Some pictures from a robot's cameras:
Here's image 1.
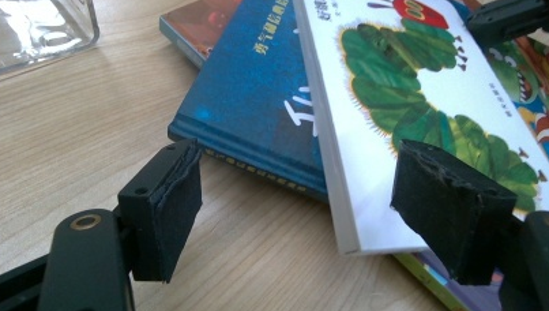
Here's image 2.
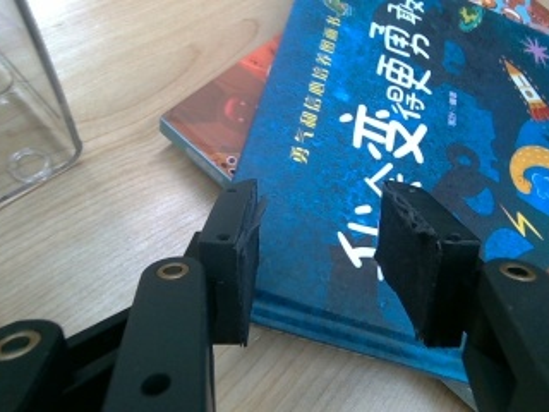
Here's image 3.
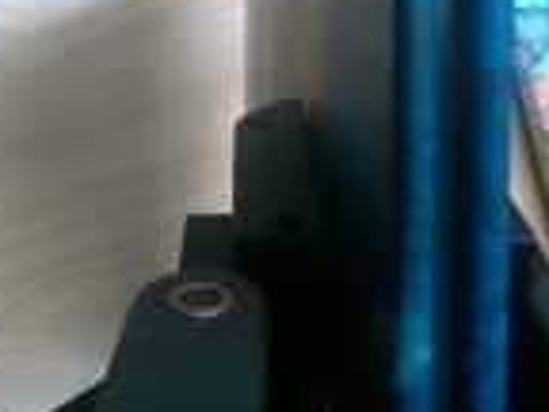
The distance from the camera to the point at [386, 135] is 6.8 cm.
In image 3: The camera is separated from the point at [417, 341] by 6.7 cm.
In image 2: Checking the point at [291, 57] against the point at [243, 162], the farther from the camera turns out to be the point at [291, 57].
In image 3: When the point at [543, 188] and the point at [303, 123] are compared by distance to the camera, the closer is the point at [303, 123].
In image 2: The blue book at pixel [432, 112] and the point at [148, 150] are 13.5 cm apart.
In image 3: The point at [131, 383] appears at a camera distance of 6.5 cm.
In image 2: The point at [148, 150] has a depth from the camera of 16.8 cm.
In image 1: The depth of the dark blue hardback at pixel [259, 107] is 14.2 cm.
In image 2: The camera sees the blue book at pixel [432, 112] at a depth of 17.7 cm.
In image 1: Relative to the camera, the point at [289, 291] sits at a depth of 13.7 cm.
